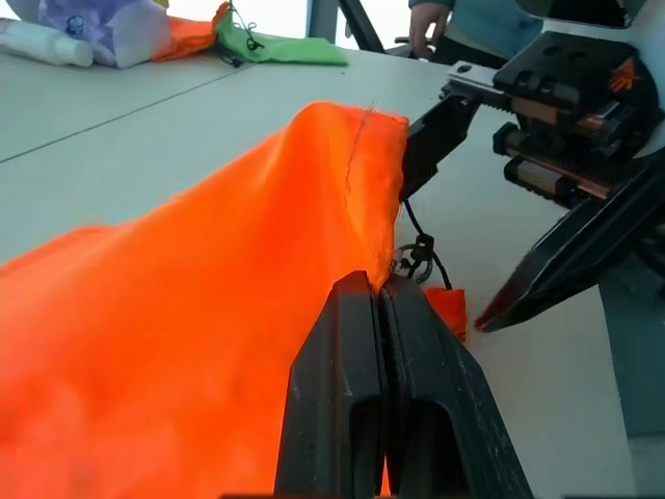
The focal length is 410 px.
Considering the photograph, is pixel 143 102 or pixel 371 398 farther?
pixel 143 102

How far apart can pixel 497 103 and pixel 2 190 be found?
0.949ft

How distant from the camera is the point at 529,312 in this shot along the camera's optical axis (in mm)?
121

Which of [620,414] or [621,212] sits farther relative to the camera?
[620,414]

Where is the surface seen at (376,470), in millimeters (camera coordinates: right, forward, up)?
(7, 62, -33)

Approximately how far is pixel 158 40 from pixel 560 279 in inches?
22.24

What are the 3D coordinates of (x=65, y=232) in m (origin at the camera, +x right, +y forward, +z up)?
(-0.146, 0.222, 0.011)

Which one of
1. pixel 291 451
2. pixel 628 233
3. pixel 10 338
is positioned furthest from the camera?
pixel 10 338

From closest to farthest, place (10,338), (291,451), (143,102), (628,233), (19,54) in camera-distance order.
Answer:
(291,451)
(628,233)
(10,338)
(143,102)
(19,54)

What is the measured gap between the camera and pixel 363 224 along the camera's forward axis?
0.101 metres

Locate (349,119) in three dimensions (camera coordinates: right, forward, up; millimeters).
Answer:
(5, 131, 43)

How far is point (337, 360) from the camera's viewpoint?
0.217 ft

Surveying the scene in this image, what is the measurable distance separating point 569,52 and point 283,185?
4.09 inches

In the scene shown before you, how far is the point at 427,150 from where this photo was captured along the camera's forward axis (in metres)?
0.188

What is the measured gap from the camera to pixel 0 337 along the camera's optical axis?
146 millimetres

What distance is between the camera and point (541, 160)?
152 millimetres

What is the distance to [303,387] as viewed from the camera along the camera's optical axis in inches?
2.52

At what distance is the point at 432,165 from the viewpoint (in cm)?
19.4

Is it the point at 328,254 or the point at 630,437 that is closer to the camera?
the point at 328,254

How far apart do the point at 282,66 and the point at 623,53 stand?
0.508 metres

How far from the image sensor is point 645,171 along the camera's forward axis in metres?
0.126

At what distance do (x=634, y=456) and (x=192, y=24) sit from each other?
2.096 feet

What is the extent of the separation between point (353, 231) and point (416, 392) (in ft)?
0.172
